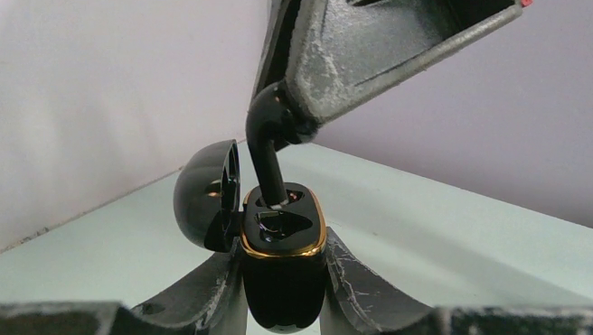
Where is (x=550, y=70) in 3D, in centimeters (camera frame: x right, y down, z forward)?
(40.7, -15.5, 63.2)

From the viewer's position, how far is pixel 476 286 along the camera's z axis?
49.0 centimetres

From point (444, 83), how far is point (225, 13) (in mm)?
429

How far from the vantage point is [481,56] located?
0.679m

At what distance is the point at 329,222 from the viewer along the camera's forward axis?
599 mm

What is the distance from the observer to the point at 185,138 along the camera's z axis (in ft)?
2.445

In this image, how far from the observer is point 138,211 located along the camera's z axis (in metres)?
0.598

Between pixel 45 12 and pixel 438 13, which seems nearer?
pixel 438 13

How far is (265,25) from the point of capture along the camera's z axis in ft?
2.806

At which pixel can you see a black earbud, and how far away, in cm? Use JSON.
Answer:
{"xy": [266, 146], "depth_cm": 9.6}

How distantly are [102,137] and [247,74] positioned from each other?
0.350m

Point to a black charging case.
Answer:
(282,286)

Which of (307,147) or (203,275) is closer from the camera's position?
(203,275)

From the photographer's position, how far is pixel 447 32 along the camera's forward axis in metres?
0.118

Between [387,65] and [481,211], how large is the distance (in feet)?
2.070

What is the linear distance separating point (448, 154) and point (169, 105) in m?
0.536

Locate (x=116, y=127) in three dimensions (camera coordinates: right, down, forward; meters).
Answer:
(-0.285, -0.063, 0.614)

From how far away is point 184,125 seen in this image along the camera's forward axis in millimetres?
735

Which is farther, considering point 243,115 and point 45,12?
point 243,115
